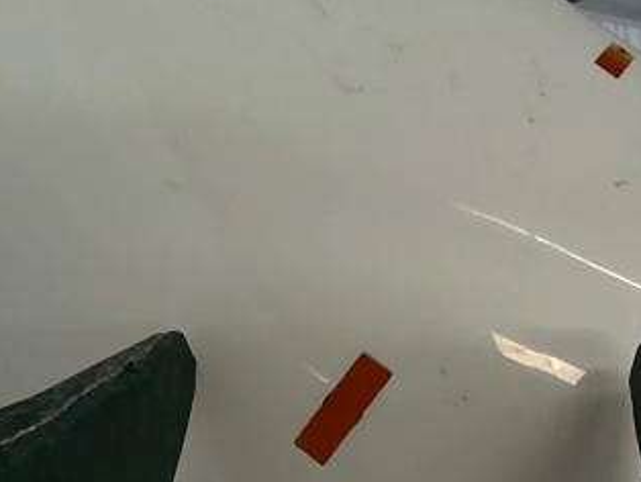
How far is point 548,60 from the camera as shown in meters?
0.185

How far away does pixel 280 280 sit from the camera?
0.510ft

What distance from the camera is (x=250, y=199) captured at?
0.160 metres

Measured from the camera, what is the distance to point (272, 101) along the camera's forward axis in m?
0.167

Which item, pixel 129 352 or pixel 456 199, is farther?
pixel 456 199

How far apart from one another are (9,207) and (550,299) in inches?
4.24

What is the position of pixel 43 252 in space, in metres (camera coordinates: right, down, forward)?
(-0.053, 0.002, 0.165)

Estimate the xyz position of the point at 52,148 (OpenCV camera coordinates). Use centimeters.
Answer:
(-5.2, -1.8, 16.7)

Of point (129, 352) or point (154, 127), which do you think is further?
point (154, 127)

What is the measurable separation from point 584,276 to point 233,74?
0.082m

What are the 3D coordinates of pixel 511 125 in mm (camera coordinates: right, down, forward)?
(42, -25, 171)

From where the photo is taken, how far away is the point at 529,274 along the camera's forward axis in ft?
0.508

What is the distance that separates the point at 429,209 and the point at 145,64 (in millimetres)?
65

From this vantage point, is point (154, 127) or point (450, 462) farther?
point (154, 127)

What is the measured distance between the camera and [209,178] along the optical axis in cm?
16.2

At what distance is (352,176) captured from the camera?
16.2cm

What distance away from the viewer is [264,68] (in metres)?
0.170

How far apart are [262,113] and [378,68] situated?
0.027 m

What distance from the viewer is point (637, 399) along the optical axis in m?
0.137

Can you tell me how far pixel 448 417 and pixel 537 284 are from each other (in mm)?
32

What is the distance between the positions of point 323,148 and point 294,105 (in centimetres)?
1.1
